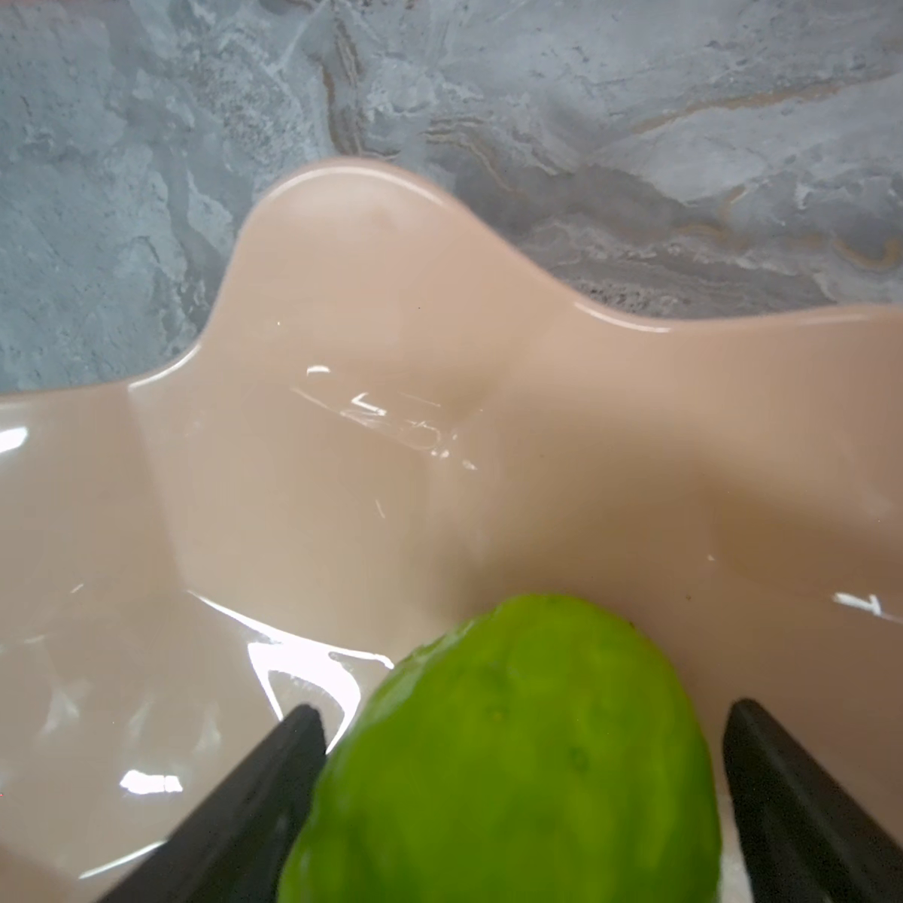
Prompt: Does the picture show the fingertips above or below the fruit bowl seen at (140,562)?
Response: below

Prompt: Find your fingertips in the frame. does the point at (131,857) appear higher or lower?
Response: lower

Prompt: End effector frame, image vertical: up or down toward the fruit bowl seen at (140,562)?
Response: up

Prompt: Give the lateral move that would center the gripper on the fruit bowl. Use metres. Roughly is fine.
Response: left 0.09 m

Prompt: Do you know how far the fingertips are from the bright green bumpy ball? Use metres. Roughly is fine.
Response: 0.03 m

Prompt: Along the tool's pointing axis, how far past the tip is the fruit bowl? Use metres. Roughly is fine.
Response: 0.03 m

